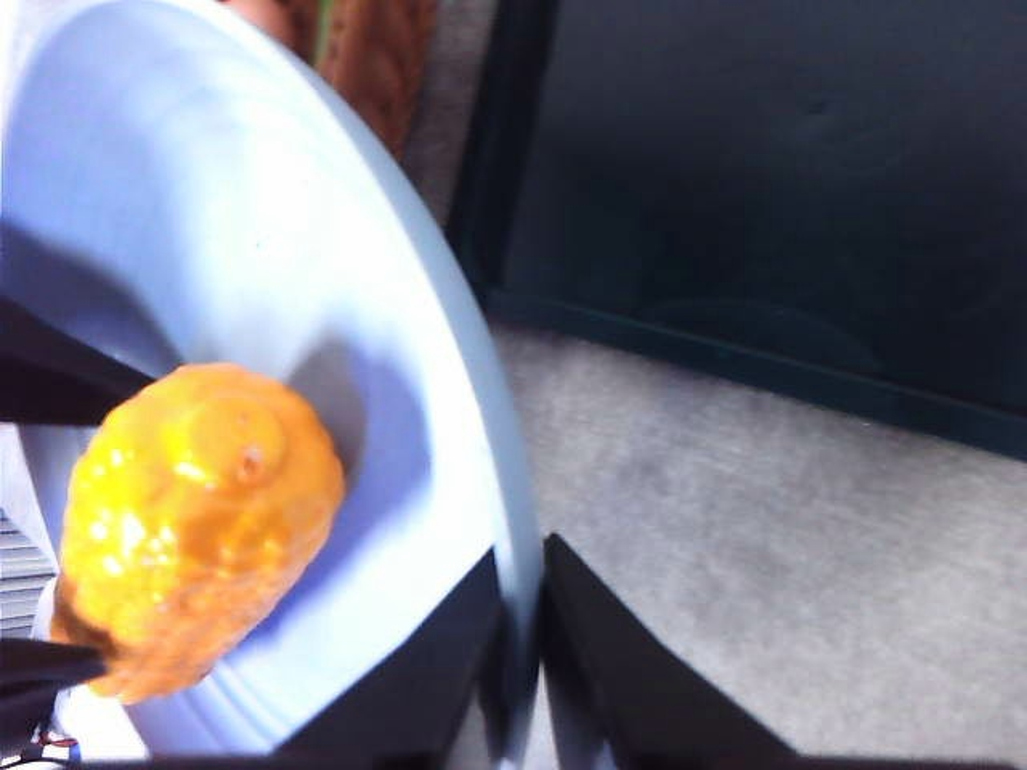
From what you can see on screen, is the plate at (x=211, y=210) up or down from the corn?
up
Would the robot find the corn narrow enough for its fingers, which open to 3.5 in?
Yes
